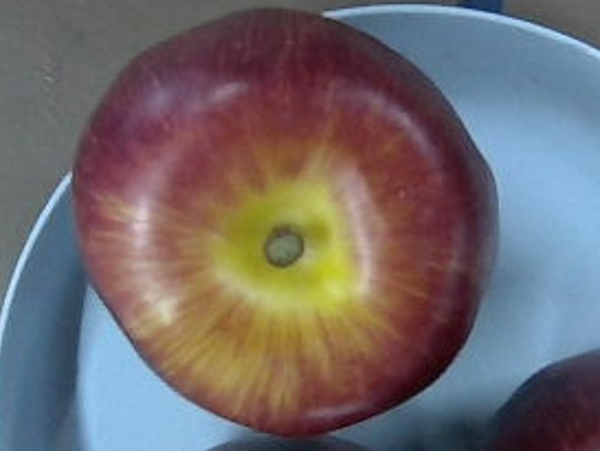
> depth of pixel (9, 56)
0.237 m
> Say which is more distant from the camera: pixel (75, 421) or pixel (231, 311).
Pixel (75, 421)
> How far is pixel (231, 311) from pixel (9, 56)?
0.104 m
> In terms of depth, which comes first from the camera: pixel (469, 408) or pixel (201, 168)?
Pixel (201, 168)
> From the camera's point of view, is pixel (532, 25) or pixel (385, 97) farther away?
Pixel (532, 25)
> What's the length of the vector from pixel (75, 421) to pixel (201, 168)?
0.099 m
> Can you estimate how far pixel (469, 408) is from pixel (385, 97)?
0.095 m
